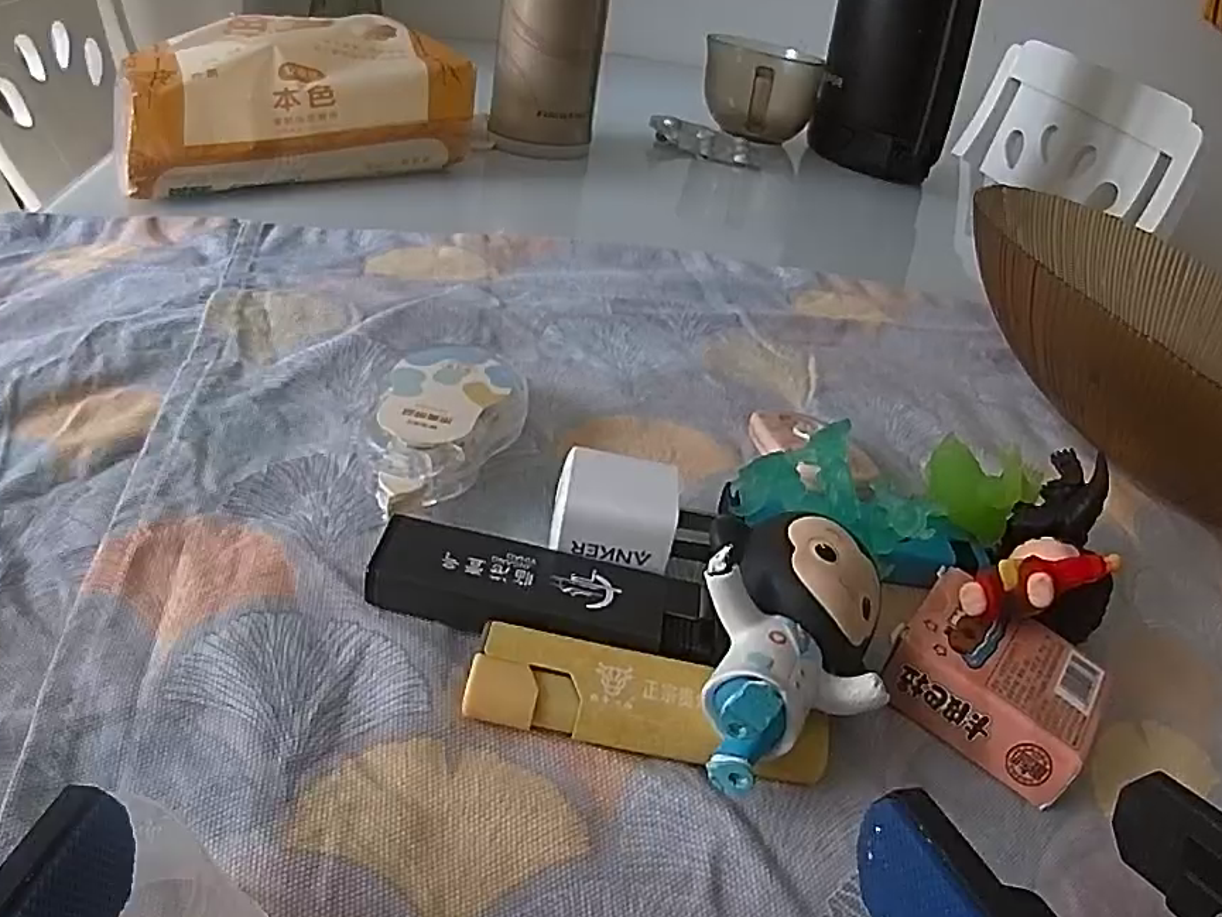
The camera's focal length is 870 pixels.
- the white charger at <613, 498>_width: 30 mm
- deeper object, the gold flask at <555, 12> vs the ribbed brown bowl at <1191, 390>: the gold flask
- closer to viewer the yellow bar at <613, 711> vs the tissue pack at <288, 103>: the yellow bar
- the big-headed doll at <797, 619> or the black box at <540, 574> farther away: the black box
